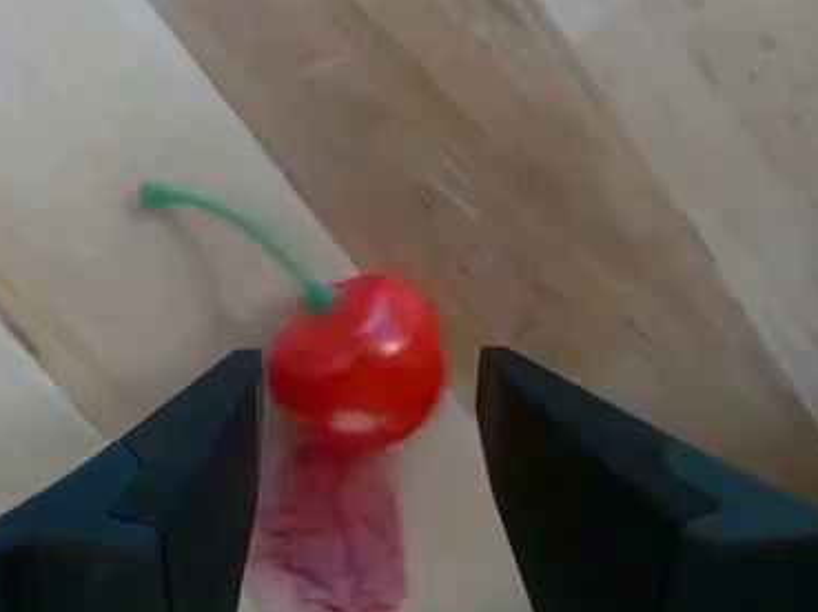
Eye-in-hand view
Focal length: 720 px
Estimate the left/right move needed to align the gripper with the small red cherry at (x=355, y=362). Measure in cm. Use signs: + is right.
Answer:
-0.4
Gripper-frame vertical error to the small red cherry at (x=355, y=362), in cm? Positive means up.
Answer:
0.4
